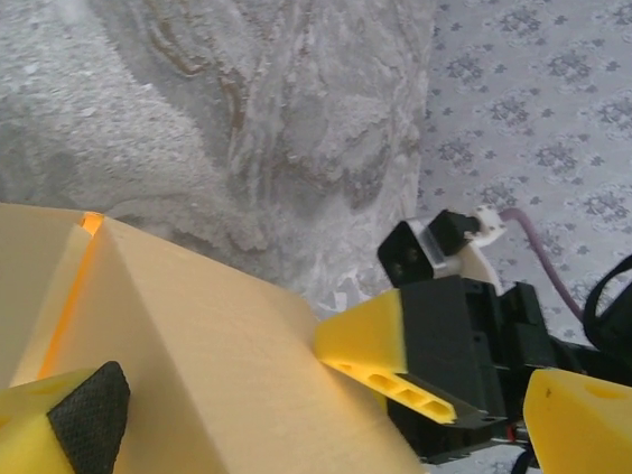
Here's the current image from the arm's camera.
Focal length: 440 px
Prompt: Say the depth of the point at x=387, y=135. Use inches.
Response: about 17.6 inches

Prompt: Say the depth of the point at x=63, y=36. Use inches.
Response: about 5.7 inches

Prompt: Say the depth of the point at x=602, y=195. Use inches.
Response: about 21.5 inches

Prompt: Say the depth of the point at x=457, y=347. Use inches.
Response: about 6.8 inches

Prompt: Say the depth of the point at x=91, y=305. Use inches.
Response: about 4.4 inches

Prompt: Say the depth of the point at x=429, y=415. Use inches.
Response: about 6.8 inches

